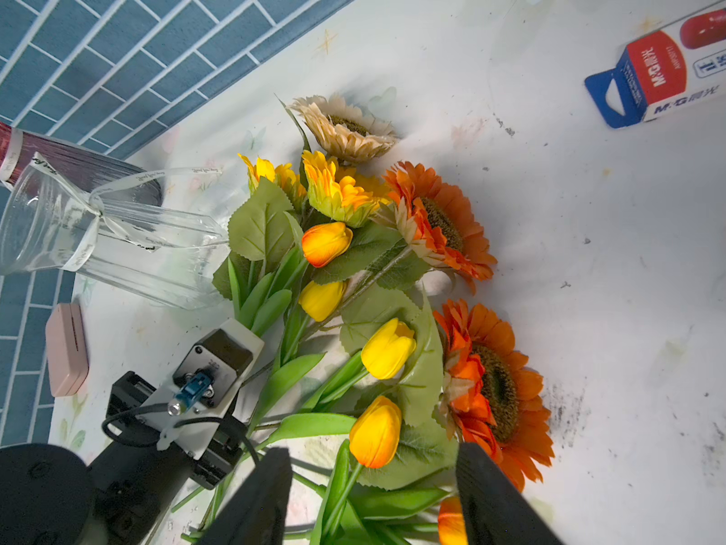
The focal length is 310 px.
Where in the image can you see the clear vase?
(113,235)

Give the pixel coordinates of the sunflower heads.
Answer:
(443, 226)

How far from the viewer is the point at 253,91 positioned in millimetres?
448

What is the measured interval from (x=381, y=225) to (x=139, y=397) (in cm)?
21.5

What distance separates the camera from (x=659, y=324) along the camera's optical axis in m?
0.184

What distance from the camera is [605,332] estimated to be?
0.196m

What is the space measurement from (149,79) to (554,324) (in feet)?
2.065

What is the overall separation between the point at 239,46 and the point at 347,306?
40.8cm

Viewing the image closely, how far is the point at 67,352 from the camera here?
51.8cm

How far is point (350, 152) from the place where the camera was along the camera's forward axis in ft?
0.904

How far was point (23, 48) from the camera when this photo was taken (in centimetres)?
43.8

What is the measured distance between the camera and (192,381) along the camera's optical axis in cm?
18.5

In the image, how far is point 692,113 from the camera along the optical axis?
0.199 metres

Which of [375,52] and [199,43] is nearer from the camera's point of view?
[375,52]

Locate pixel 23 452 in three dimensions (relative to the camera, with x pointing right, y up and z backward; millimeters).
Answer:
(-161, -79, -143)

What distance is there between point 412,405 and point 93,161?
533 mm

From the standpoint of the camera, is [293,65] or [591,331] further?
[293,65]

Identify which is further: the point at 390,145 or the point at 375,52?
the point at 375,52

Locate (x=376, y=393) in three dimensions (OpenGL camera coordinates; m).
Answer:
(0.012, -0.097, -0.259)
